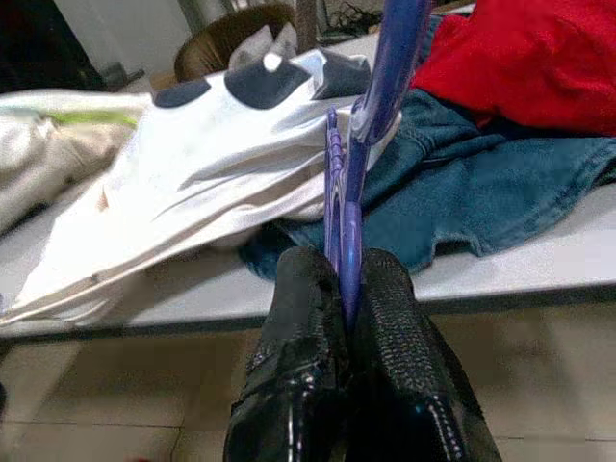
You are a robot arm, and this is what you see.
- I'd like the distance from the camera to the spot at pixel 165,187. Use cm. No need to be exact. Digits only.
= 28
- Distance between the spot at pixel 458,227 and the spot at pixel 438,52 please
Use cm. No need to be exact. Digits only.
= 20
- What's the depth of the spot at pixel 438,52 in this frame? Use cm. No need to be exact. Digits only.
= 35
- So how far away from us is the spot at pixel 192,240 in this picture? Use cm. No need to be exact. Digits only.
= 26
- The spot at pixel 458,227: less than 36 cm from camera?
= yes
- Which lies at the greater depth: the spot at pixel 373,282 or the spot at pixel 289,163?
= spot at pixel 289,163
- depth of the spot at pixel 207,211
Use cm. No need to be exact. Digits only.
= 26
